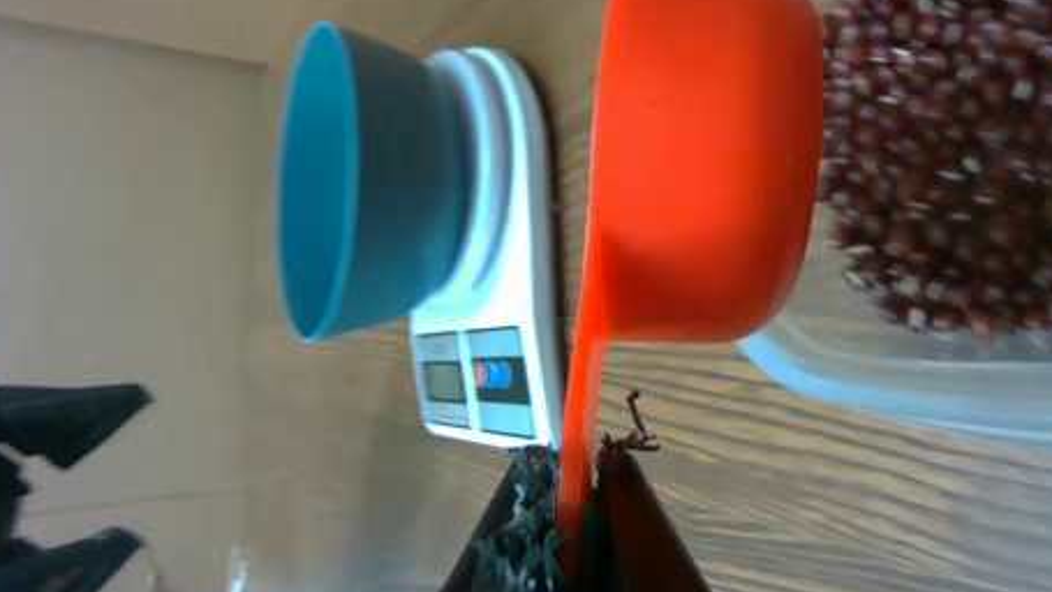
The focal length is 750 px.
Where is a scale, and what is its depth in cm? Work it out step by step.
Position in the image: (486, 341)
Edge pixels: (464, 50), (493, 444)
Size in the image = √((493 − 464)² + (444 − 50)²) = 395 px
Real size ≈ 20.8 cm
Distance = focal length × real size ÷ size in the image = 750 × 20.8 ÷ 395 = 39.5 cm
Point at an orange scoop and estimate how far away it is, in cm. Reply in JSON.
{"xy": [706, 130], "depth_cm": 9.2}
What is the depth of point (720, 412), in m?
0.28
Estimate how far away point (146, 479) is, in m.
0.98
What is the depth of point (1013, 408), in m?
0.12
